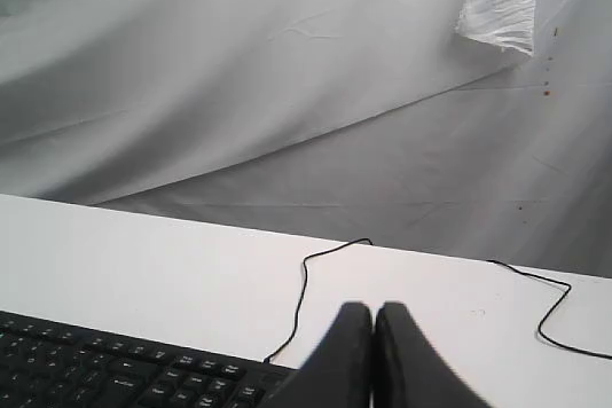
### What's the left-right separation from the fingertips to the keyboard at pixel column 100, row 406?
left by 18.2cm

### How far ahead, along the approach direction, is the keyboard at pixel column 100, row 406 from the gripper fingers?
22.4cm

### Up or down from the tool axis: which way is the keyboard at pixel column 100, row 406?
down

